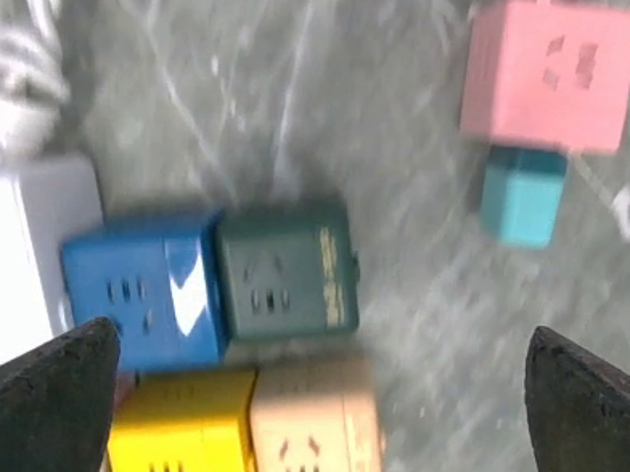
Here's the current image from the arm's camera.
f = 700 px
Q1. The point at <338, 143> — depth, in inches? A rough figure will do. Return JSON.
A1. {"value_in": 14}

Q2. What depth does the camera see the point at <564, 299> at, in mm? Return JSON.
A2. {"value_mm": 367}

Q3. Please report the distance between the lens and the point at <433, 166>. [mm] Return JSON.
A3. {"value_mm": 351}

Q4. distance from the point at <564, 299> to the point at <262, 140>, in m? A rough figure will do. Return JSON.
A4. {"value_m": 0.18}

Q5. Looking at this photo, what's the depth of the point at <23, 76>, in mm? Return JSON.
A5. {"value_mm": 288}

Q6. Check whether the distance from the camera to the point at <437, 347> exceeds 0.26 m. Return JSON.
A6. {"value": true}

